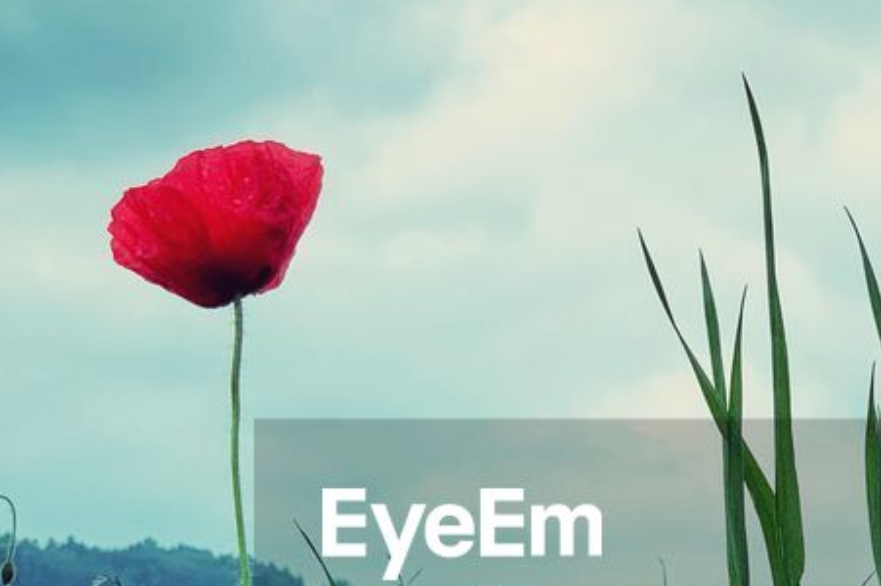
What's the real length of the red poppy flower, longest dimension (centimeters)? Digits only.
6.9
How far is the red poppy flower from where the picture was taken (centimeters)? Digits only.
79.7
